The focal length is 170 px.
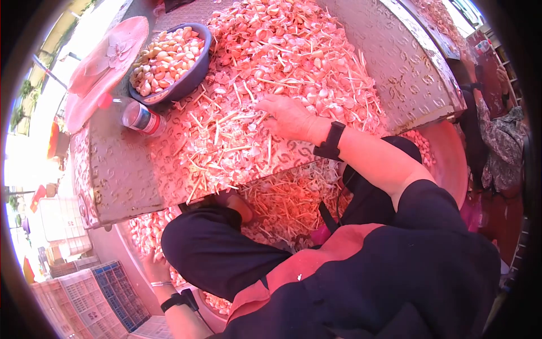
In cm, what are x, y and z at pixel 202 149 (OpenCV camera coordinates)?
(-16.1, -6.4, 39.1)

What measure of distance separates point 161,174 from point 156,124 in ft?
0.445

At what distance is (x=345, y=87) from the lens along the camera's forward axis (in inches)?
13.95

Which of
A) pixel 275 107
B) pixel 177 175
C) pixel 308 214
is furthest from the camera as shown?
pixel 308 214

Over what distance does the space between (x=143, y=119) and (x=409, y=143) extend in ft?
1.952

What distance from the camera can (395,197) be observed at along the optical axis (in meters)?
0.240

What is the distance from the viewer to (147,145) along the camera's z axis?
0.411 m

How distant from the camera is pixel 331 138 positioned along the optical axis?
271 millimetres

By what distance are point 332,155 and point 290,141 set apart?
0.119 metres

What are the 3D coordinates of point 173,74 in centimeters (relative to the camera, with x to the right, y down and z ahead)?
(-22.8, -24.1, 31.4)

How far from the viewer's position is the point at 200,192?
40.0cm

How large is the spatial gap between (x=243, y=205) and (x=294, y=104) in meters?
0.489

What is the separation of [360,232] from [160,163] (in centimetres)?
49.4

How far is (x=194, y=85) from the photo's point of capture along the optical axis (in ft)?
1.304

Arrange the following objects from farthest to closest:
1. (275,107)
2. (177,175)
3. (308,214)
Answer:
(308,214)
(177,175)
(275,107)

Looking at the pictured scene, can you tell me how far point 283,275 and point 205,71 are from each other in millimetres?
540

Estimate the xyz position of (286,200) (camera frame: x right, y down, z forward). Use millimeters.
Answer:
(64, 92, 670)

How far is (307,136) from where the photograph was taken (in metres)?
0.292

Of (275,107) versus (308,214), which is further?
(308,214)

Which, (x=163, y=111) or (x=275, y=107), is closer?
(x=275, y=107)

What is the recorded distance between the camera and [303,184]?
64.7cm

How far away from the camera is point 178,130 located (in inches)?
16.34
